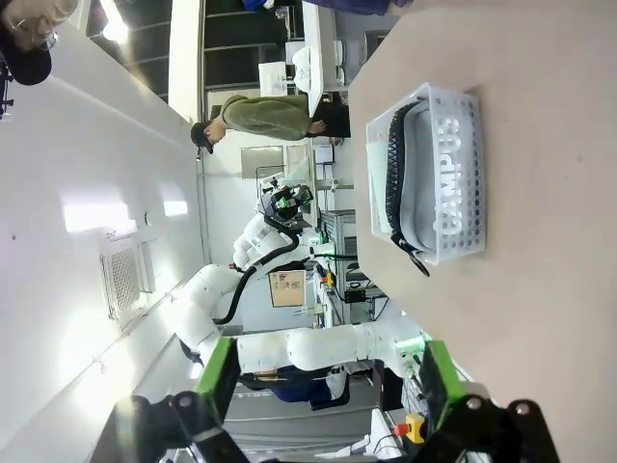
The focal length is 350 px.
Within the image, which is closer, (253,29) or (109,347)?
(109,347)

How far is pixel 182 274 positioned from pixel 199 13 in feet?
12.447

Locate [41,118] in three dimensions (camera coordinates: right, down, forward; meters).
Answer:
(-1.759, -0.793, 1.711)

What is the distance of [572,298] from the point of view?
0.245 m

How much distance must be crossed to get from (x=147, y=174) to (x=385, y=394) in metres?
3.183

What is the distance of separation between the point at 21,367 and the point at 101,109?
220.1 cm

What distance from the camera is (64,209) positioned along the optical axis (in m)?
1.994

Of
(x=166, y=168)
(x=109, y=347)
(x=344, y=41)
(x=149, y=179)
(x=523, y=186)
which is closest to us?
(x=523, y=186)

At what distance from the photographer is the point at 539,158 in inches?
10.97

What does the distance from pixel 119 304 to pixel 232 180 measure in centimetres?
276.0

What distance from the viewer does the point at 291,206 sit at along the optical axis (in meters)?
1.054

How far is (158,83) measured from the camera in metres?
4.271

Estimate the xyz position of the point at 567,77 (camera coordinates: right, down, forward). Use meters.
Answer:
(0.223, -0.139, 0.217)

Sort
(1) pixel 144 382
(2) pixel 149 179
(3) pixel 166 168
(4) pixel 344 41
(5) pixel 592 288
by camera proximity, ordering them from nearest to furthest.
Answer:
(5) pixel 592 288
(1) pixel 144 382
(4) pixel 344 41
(2) pixel 149 179
(3) pixel 166 168

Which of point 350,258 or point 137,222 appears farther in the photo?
point 137,222

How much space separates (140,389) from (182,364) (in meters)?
1.040

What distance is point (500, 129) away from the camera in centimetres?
33.6

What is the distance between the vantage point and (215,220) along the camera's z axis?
5.113 meters

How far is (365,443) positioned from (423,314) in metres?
0.837

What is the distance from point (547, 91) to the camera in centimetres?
24.9

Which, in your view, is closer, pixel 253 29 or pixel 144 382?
pixel 144 382

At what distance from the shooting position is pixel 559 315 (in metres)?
0.262

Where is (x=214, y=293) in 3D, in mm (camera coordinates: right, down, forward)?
(-290, 169, 1034)
